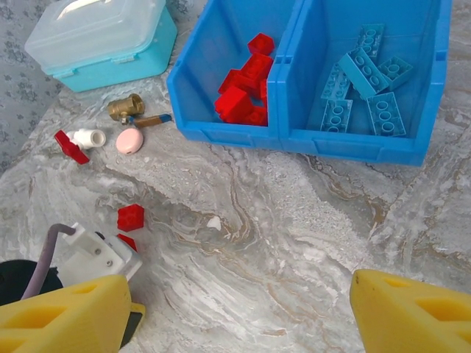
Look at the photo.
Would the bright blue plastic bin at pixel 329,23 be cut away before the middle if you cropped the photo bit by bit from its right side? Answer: Yes.
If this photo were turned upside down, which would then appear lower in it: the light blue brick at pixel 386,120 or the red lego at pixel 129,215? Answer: The light blue brick.
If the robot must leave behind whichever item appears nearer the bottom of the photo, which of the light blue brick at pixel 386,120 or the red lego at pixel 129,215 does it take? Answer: The light blue brick.
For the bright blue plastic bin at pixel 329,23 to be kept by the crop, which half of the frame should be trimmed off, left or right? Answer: Left.
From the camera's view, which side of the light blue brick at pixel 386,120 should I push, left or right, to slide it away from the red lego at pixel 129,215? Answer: Left.
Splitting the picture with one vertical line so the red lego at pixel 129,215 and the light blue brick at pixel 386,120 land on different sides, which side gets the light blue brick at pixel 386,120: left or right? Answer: Right.
